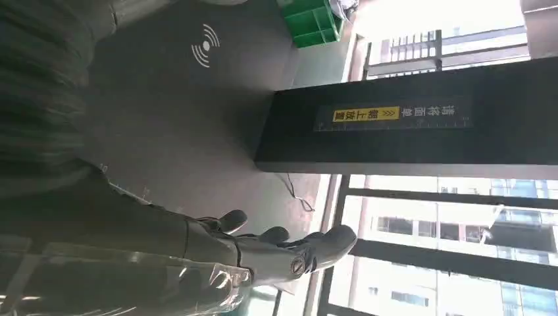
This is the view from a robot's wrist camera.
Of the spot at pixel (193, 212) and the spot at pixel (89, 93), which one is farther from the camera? the spot at pixel (193, 212)
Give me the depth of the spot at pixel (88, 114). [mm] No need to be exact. 234 millimetres
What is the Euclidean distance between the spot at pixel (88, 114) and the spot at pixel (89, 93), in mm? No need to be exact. 17 millimetres
